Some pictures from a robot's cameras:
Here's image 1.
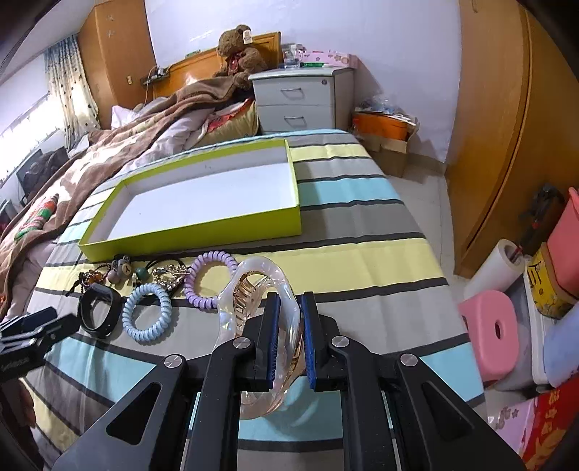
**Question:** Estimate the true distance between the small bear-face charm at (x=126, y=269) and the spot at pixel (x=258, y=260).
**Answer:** About 15.6 centimetres, straight-line.

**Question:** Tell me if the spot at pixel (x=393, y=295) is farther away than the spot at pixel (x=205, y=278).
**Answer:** no

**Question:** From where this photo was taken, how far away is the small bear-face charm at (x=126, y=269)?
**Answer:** It's about 18.2 centimetres away.

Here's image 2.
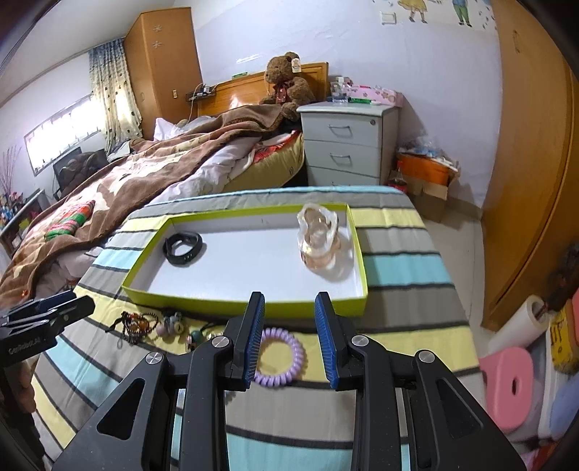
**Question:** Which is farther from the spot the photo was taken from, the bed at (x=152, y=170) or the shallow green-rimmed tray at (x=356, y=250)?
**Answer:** It would be the bed.

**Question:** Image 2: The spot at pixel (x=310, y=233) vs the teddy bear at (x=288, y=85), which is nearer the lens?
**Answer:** The spot at pixel (x=310, y=233), I think.

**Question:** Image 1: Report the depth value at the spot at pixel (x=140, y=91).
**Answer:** Depth: 142.2 centimetres.

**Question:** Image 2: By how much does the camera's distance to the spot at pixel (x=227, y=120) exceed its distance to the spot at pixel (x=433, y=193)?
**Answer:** Roughly 18.2 centimetres farther from the camera.

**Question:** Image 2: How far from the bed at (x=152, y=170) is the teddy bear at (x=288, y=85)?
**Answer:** Roughly 84.2 centimetres in a straight line.

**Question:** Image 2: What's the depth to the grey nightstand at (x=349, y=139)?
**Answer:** The grey nightstand at (x=349, y=139) sits about 87.5 centimetres away.

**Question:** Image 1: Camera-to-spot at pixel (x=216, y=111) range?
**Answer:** Somewhere near 90.1 centimetres.

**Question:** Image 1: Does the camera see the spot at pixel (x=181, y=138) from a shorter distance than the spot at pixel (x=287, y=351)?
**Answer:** no

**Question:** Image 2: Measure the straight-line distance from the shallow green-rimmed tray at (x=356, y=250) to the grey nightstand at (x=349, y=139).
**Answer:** Around 81.9 centimetres, point to point.

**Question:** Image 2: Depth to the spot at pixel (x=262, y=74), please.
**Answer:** 130.1 centimetres, roughly.

